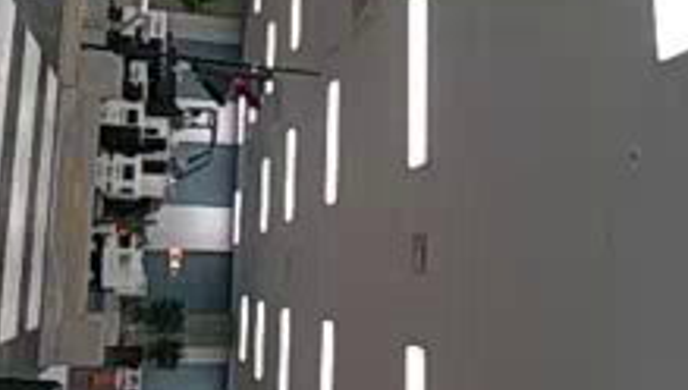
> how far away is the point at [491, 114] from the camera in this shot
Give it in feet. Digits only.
11.7
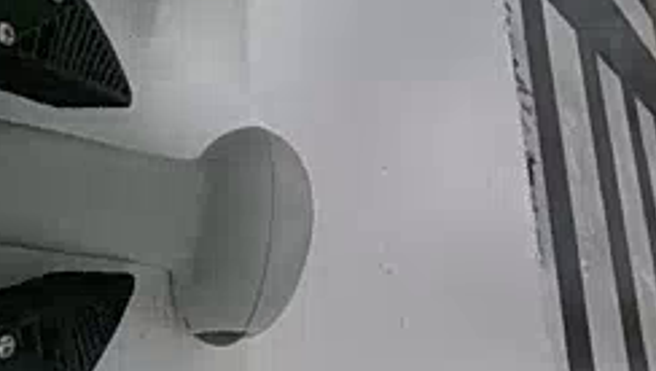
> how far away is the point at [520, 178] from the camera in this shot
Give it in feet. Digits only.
1.6
